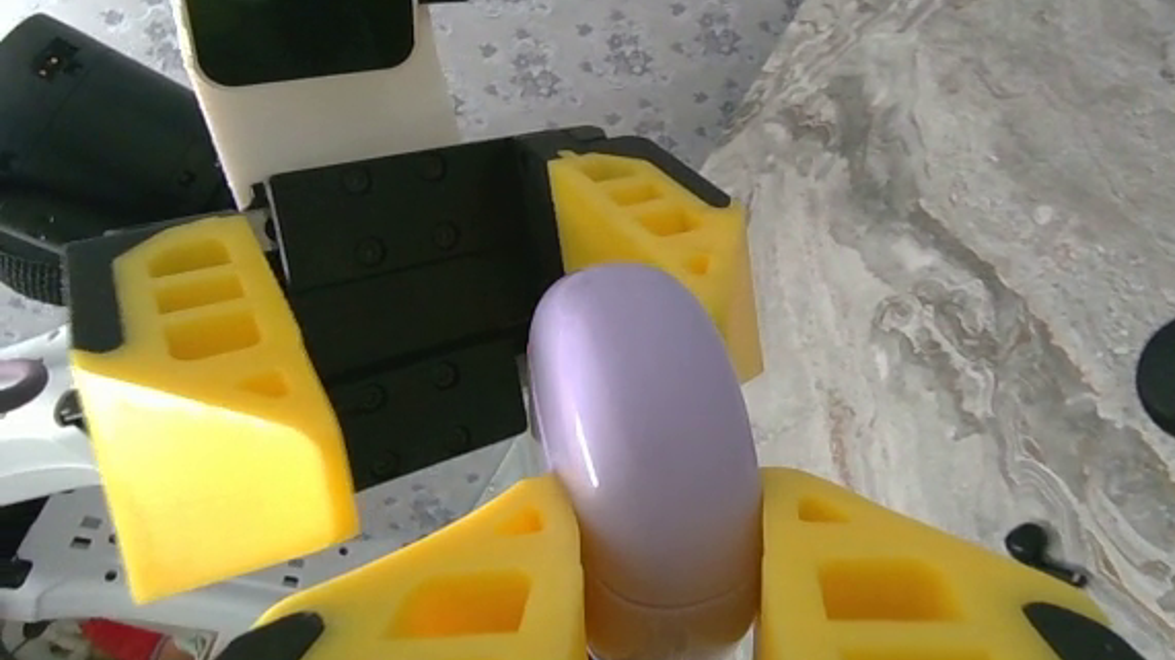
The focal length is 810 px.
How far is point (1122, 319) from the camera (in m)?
0.333
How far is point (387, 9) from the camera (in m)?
0.169
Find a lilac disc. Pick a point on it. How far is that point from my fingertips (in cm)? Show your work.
Where the fingertips would meet: at (670, 518), depth ≈ 9.4 cm
Lilac disc: at (638, 420), depth ≈ 8.2 cm
Forward = object depth − fingertip depth = 8.2 − 9.4 = -1.2 cm
Right of the fingertips ≈ -0.3 cm
Down from the fingertips ≈ -1.5 cm
Total distance = √(forward² + right² + down²) = √((-1.2)² + (-0.3)² + (-1.5)²) = 1.9 cm
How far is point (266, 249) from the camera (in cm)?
16.3
